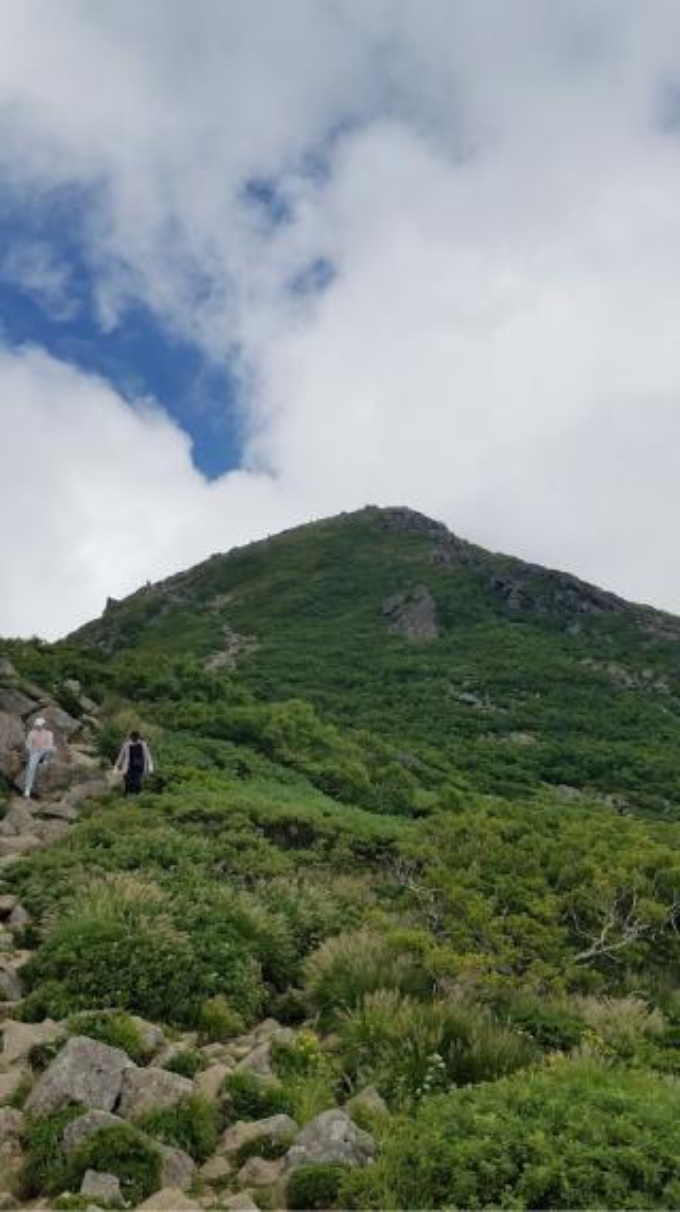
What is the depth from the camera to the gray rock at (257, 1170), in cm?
810.9
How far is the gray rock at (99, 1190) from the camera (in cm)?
746.1
